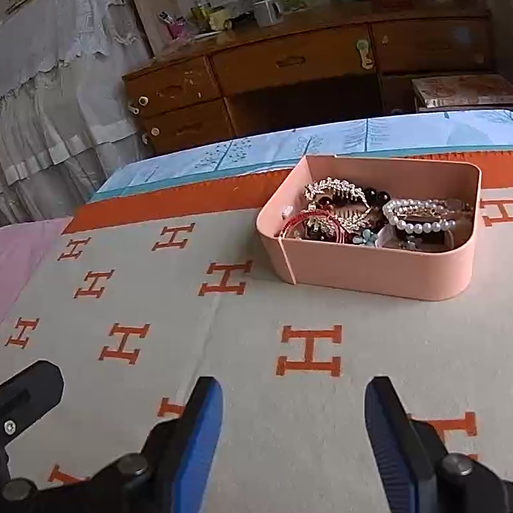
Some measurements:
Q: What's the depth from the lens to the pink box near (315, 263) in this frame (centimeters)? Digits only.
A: 31.1
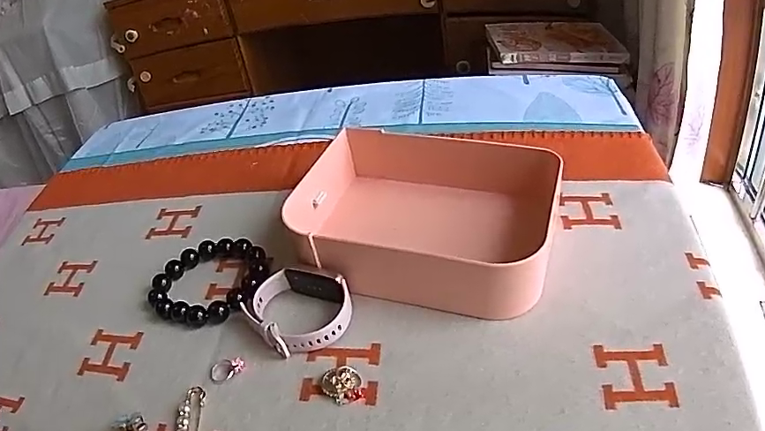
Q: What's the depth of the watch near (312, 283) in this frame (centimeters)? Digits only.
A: 35.7
